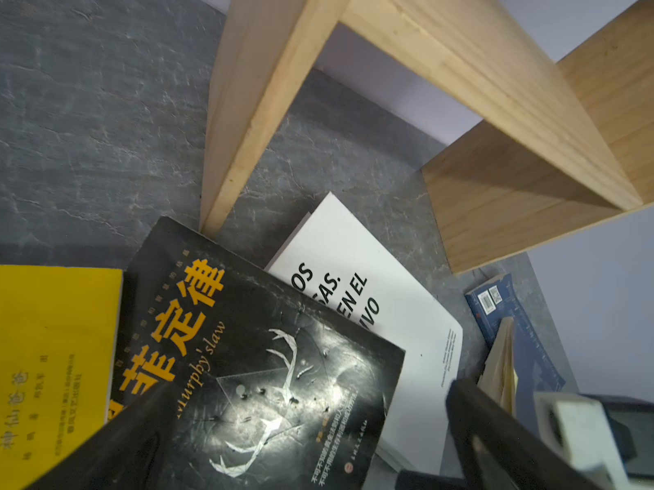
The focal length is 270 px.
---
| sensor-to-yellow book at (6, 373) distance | 14 cm |
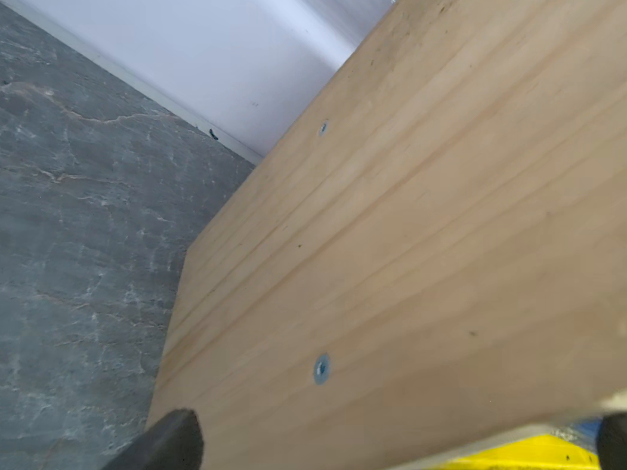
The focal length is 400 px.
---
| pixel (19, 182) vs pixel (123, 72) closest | pixel (19, 182) |
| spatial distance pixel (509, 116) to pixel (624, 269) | 6 cm |
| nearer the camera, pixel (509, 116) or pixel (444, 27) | pixel (509, 116) |
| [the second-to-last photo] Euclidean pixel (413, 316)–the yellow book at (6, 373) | 32 cm |
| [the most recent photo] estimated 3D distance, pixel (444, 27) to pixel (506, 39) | 4 cm |
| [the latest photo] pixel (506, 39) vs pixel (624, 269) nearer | pixel (624, 269) |
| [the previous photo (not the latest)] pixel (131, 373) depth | 16 cm |
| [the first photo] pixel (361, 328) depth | 22 cm |
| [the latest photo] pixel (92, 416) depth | 30 cm |
